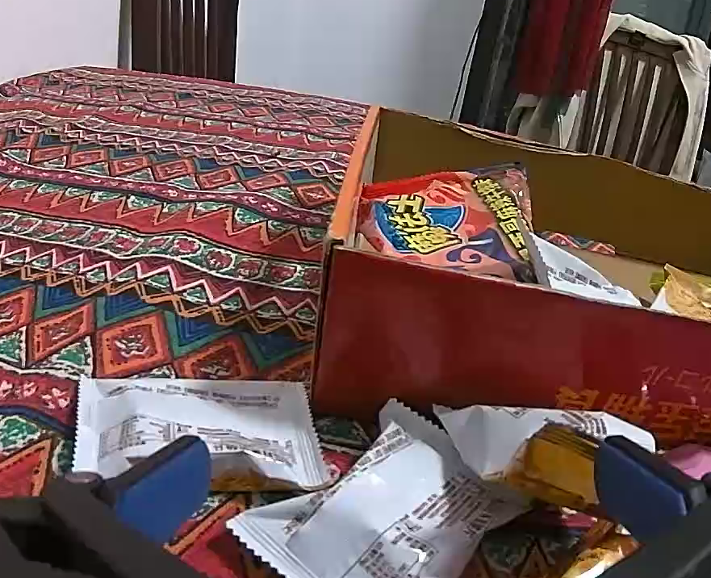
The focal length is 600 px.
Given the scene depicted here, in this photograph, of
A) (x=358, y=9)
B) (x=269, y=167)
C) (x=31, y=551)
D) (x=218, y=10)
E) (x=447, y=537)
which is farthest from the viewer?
(x=358, y=9)

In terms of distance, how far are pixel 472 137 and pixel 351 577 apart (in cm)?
30.5

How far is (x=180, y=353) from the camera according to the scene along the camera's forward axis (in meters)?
0.244

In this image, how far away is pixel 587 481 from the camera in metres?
0.160

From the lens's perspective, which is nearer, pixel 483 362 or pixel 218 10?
pixel 483 362

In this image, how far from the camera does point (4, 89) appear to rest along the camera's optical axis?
0.571 m

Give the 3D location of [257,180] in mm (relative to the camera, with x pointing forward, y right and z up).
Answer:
(421, -70, 77)

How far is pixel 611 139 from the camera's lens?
159.2 centimetres

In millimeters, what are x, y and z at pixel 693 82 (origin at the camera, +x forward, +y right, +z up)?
(1460, 956, 597)

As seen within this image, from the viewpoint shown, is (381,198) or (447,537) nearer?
(447,537)

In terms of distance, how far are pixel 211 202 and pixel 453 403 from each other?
0.733 ft

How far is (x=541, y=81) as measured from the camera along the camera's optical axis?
4.911 feet

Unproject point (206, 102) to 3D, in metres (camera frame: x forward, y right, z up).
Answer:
(0.616, -0.163, 0.200)

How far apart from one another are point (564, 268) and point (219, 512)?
0.554 feet

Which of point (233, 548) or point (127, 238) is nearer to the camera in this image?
point (233, 548)

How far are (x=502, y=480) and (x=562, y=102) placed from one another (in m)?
1.529

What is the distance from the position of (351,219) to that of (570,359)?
0.094 meters

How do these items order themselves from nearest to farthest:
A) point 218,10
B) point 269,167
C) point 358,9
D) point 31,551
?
1. point 31,551
2. point 269,167
3. point 218,10
4. point 358,9

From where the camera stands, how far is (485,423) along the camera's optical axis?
18.7cm

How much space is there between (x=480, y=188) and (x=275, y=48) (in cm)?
152.0

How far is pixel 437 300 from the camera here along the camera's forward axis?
19.3 centimetres

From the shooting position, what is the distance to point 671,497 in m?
0.095

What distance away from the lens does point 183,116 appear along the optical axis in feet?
1.815
